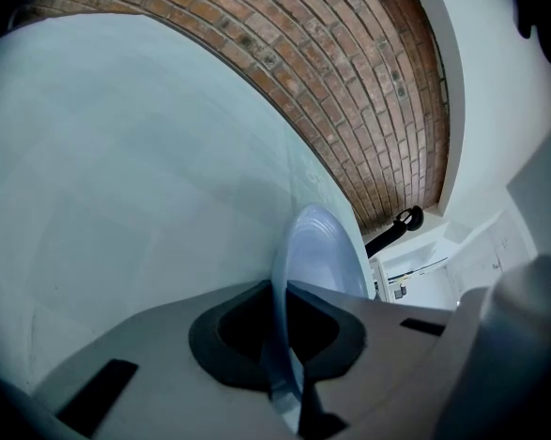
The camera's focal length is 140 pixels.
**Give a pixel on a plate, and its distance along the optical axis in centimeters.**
<324, 250>, 20.2 cm

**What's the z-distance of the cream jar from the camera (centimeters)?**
cream jar not visible

